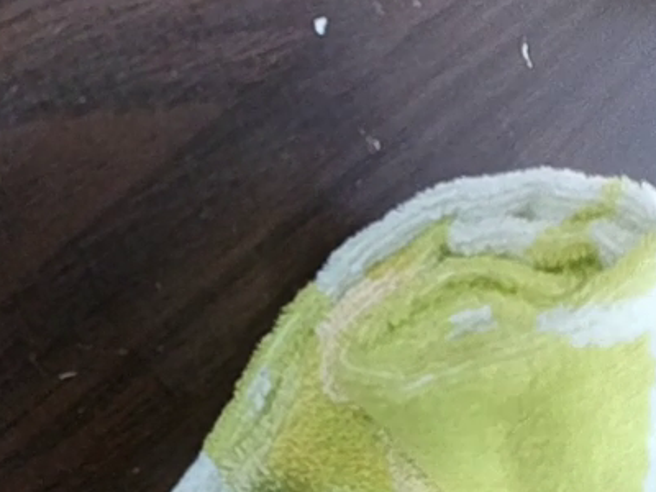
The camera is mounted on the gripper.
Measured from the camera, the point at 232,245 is 0.094 metres away.
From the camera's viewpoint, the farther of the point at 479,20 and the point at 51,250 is the point at 479,20.
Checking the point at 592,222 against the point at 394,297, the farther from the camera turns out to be the point at 394,297.
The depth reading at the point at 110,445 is 0.084 metres.
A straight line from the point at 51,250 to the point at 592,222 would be 0.081 metres long.
